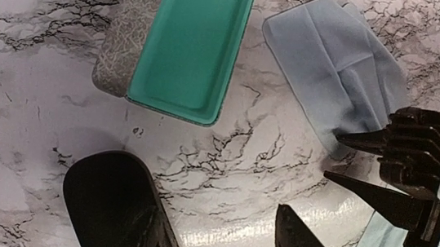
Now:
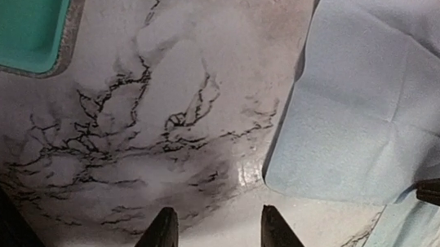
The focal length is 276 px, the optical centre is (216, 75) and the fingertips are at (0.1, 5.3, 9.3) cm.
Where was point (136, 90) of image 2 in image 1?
[244, 138]
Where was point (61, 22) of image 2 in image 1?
[222, 94]
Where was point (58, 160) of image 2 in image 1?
[192, 174]
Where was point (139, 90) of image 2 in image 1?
[246, 138]
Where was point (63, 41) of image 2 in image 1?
[222, 105]
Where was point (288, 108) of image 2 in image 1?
[316, 154]
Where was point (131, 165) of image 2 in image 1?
[235, 178]
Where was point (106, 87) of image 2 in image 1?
[229, 135]
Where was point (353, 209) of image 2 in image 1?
[350, 220]
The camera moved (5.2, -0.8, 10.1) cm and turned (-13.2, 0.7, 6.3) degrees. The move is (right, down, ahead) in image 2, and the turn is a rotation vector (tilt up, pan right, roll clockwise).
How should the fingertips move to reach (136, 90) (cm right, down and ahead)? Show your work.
Match in image 1: (244, 138)
Lens distortion: small
Corrected for the turn = (244, 138) rotated by (13.2, -0.7, -6.3) degrees = (243, 70)
Parallax in x = 243 − 136 = 107 px
Pixels from centre = 243 − 216 = 27 px
Depth = (focal length × move right − pixels from centre × move ahead) ÷ parallax = (276 × 5.2 − 27 × 10.1) ÷ 107 = (1435.2 − 272.7) ÷ 107 = 1162.5 ÷ 107 = 10.9 cm
Right of the camera = (x − centre x) × depth ÷ focal length = (136 − 216) × 10.9 ÷ 276 = -3.2 cm
Down from the camera = (y − centre y) × depth ÷ focal length = (90 − 75) × 10.9 ÷ 276 = 0.6 cm
Offset = (right, down, depth) − fingertips = (-3.2, 0.6, 10.9) − (0.1, 5.3, 9.3) = (-3.3, -4.7, 1.6) cm
If I closed now, would that point be between the fingertips? no
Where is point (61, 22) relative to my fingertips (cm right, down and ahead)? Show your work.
Match in image 1: (222, 94)
Lens distortion: too large to triangulate
Estimated depth ≈ 8.1 cm
Right of the camera ≈ -5.2 cm
Down from the camera ≈ -1.8 cm
Offset = (right, down, depth) − fingertips = (-5.2, -1.8, 8.1) − (0.1, 5.3, 9.3) = (-5.3, -7.1, -1.2) cm
If I closed now, would that point be between the fingertips? no
